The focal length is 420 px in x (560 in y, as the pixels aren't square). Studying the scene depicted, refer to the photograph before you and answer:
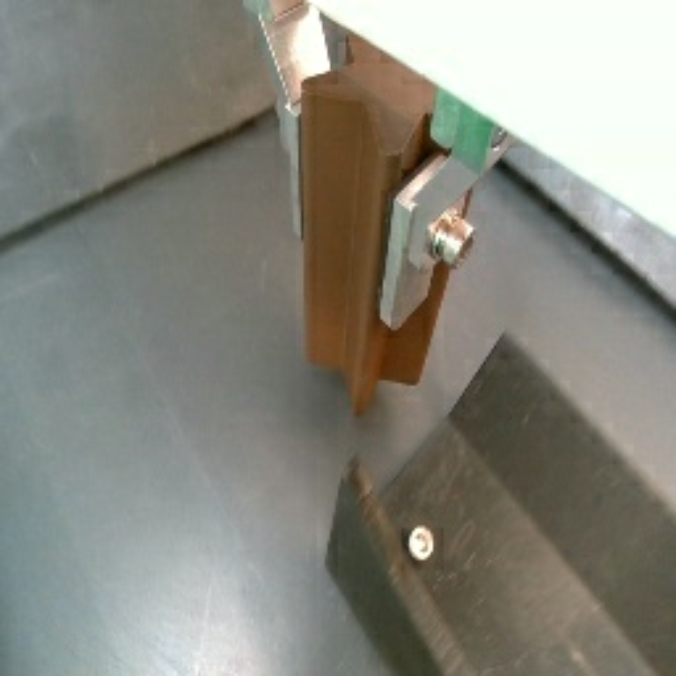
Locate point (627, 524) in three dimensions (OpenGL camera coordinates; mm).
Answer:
(116, -54, -160)

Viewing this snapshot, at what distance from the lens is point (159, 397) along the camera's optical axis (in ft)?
0.65

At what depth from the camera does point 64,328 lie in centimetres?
21.2

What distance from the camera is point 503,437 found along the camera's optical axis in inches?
7.26

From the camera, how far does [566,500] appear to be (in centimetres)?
17.1

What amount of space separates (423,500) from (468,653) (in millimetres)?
46

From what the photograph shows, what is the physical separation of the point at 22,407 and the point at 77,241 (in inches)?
3.21

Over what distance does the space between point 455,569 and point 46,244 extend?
0.25 m

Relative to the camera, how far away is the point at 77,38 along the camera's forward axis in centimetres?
23.4

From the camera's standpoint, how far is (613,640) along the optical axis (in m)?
0.16

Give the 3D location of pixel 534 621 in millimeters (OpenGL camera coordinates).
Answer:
(80, -83, -161)

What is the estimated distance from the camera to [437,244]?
123mm

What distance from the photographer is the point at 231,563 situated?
0.553 ft

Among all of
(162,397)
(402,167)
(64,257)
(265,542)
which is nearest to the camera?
(402,167)

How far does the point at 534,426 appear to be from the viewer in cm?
17.7

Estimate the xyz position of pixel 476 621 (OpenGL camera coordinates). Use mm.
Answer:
(57, -82, -159)

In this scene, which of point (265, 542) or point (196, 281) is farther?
point (196, 281)

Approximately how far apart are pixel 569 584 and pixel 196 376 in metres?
0.18

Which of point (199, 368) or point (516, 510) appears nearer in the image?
point (516, 510)

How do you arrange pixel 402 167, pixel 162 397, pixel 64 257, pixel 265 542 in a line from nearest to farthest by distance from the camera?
pixel 402 167 < pixel 265 542 < pixel 162 397 < pixel 64 257

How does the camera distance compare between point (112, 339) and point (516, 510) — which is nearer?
point (516, 510)

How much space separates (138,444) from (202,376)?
0.04m
